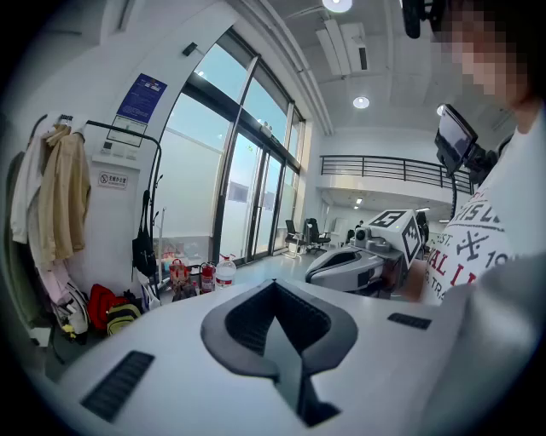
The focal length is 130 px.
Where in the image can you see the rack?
(135, 132)

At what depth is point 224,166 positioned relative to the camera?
1.792m

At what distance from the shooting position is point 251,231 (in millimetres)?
2551

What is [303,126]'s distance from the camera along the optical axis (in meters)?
3.924

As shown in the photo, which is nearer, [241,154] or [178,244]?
[178,244]

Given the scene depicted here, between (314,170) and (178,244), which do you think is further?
(314,170)

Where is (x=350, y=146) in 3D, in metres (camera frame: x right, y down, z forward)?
(2.954, -2.753, 4.195)

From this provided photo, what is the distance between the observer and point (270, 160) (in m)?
2.759

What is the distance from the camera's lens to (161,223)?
105.4 centimetres

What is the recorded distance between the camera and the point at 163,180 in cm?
119.3

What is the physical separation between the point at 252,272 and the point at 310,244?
2.519 meters

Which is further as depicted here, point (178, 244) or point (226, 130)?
point (226, 130)

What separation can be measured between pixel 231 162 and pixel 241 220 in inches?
40.33

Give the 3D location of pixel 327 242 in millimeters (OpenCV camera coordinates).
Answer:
(1841, 854, 4222)

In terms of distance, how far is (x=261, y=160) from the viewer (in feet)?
8.079

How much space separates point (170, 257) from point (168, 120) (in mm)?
1747

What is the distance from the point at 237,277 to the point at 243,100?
9.964 feet

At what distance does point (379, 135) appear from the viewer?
3578 millimetres

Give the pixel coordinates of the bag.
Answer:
(142, 252)
